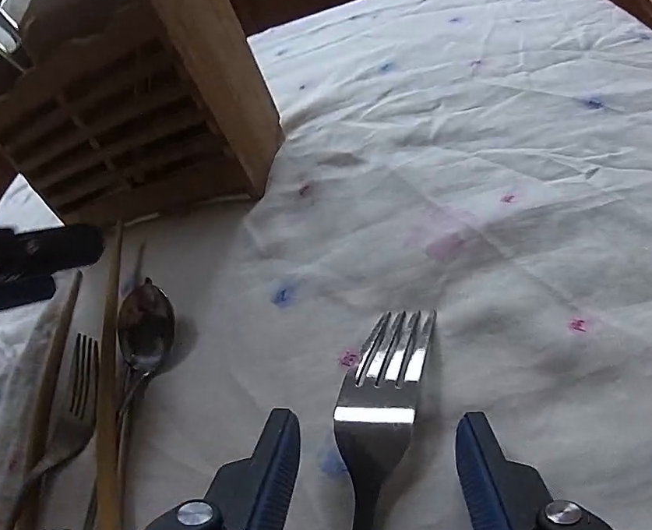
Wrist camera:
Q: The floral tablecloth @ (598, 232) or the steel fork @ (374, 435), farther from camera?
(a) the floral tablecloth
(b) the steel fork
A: (a)
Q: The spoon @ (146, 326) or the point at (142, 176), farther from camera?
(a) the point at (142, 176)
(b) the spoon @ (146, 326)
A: (a)
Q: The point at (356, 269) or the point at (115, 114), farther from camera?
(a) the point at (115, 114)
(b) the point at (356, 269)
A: (a)
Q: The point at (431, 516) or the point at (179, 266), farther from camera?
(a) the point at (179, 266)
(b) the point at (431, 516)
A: (a)
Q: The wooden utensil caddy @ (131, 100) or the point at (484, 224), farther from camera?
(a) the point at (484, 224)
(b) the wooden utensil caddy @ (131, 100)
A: (b)
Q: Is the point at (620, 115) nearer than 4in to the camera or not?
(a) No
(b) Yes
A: (a)
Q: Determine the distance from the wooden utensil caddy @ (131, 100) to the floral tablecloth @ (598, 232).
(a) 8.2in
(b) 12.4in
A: (a)
